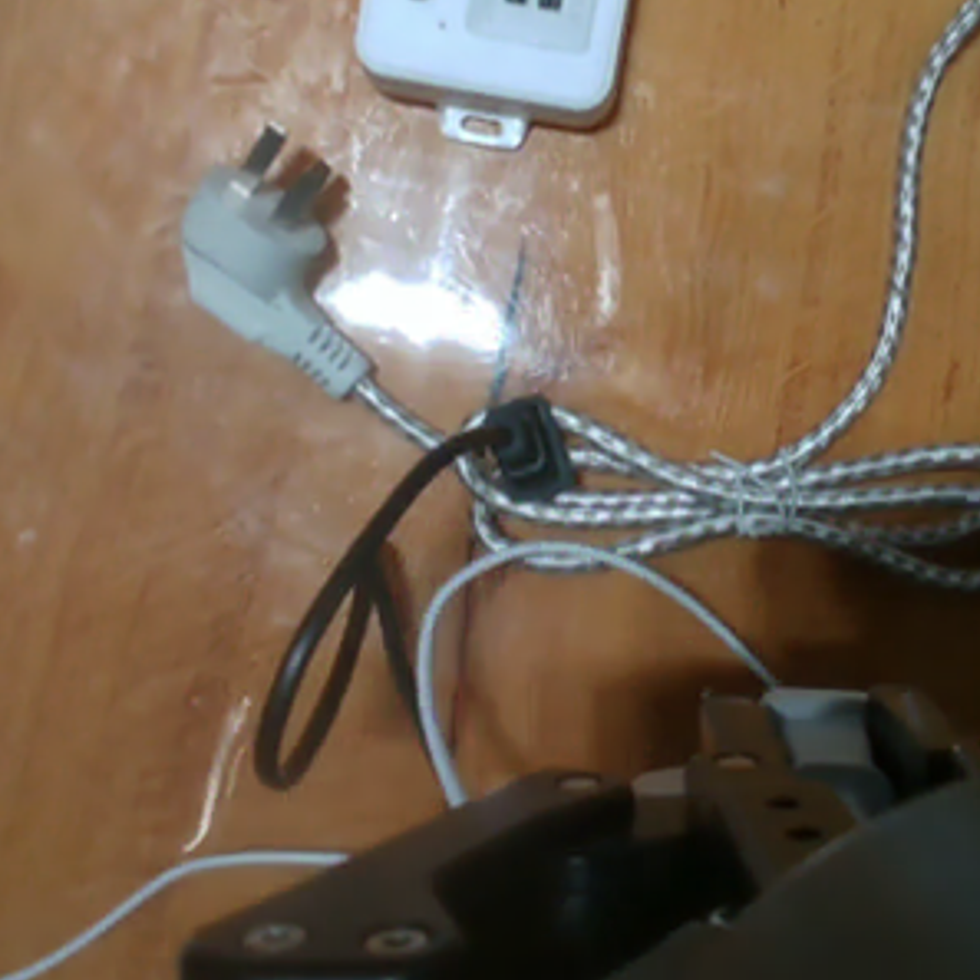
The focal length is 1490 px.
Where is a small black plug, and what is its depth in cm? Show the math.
Position in the image: (532, 460)
Edge pixels: (513, 400), (546, 500)
Apparent size = √((546 − 513)² + (500 − 400)²) = 105 px
Real size ≈ 2.9 cm
Depth = focal length × real size ÷ apparent size = 1490 × 2.9 ÷ 105 = 41.2 cm
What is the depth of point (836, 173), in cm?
42.5
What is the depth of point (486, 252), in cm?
42.6
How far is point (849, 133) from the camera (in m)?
0.42
